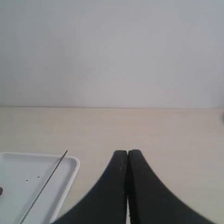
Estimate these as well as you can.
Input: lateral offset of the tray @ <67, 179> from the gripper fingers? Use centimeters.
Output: Left 10.1 cm.
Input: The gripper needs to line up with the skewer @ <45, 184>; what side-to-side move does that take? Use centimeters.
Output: Left 13.8 cm.
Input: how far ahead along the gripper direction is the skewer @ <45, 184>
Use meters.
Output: 0.230 m.
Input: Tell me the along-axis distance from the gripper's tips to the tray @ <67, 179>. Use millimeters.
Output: 239 mm.
